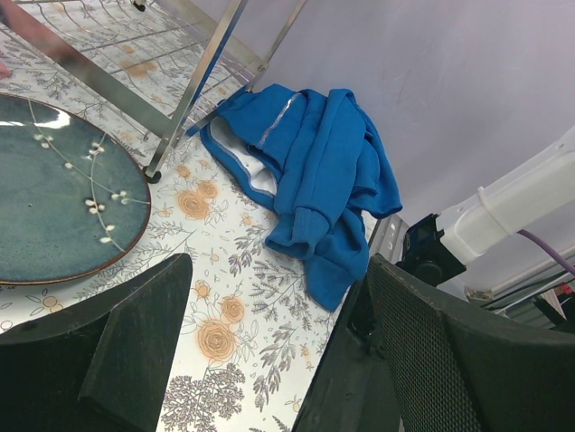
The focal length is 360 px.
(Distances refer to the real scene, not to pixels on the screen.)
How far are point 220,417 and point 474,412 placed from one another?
0.280 metres

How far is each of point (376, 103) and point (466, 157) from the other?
0.202m

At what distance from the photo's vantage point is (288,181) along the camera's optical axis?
514mm

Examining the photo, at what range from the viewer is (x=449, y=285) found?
0.737 meters

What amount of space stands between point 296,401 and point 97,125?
38.6 cm

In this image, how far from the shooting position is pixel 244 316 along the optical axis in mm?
377

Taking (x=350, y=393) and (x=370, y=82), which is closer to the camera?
(x=350, y=393)

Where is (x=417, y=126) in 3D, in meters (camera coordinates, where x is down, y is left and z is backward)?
(-0.174, -0.252, -0.693)

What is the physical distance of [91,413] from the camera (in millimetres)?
72

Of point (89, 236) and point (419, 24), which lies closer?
point (89, 236)

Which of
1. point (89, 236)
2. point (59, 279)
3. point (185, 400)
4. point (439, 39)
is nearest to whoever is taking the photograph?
point (59, 279)

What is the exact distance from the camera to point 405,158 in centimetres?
72.8

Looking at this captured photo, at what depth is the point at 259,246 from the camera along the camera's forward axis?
46.1 cm

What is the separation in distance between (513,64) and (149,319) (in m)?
0.707

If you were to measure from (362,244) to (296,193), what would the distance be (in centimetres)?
11.2

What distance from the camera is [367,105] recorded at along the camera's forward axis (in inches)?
27.80

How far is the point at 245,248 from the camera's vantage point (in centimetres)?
44.4

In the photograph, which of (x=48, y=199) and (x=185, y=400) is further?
(x=48, y=199)

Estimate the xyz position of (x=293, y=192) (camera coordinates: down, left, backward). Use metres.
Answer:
(-0.033, -0.008, -0.499)

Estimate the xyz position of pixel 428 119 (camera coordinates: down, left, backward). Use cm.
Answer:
(-18.4, -27.0, -68.0)

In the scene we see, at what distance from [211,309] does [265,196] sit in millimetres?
207

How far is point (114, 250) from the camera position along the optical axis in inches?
12.12

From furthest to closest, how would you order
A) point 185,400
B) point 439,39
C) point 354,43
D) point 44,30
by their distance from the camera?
1. point 354,43
2. point 439,39
3. point 44,30
4. point 185,400
